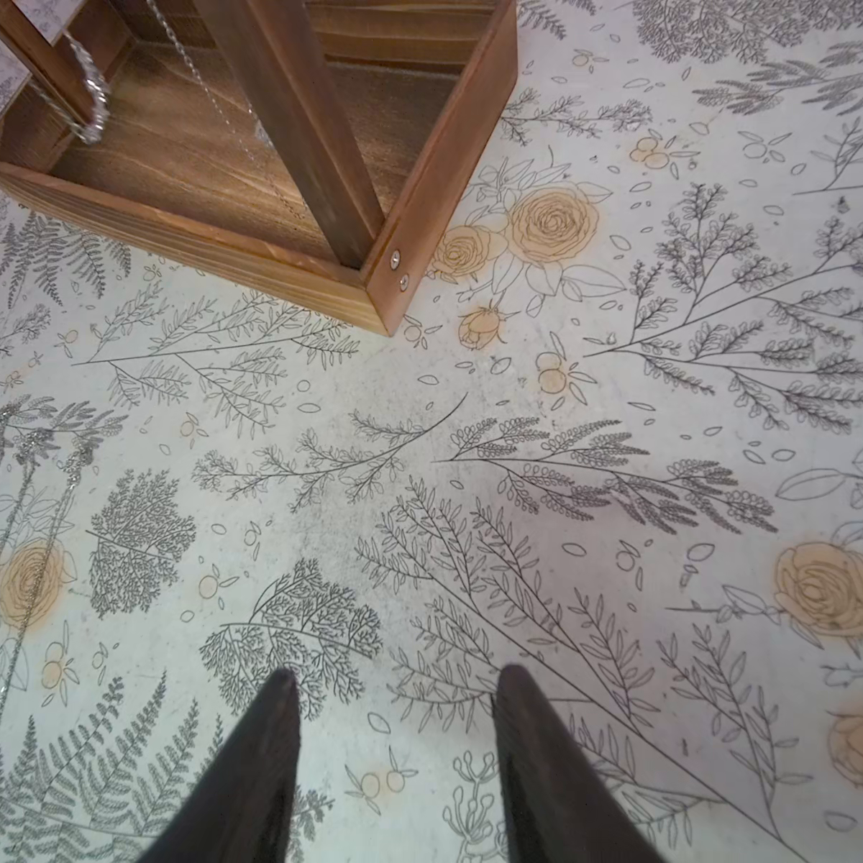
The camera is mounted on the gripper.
| offset from gripper axis to the brown wooden jewelry display stand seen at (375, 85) | 13 mm to the left, 125 mm up. |
